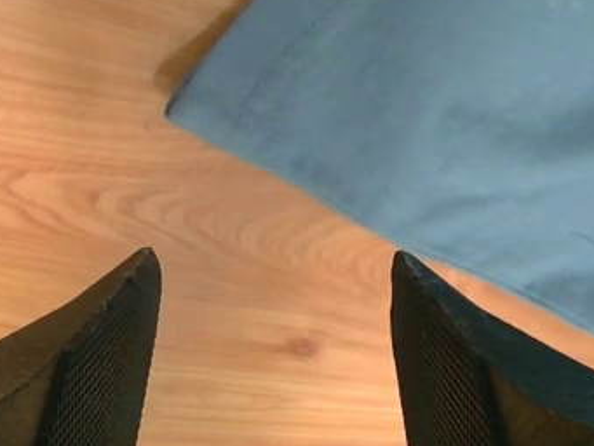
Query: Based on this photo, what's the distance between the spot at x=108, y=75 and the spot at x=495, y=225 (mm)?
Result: 139 mm.
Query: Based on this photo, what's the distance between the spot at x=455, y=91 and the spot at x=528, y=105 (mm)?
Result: 26 mm.
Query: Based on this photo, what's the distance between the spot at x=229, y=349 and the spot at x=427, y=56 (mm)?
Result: 129 mm.
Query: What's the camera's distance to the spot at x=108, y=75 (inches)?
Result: 6.4 in.
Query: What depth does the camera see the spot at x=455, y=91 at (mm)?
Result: 189 mm.
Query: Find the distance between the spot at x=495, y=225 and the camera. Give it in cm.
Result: 23.4 cm.
